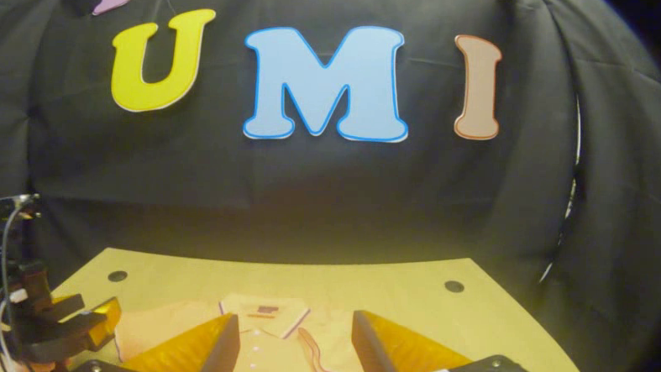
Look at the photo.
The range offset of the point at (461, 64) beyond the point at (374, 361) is 437mm.
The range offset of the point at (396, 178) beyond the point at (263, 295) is 98mm.
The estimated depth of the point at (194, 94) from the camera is 523mm.
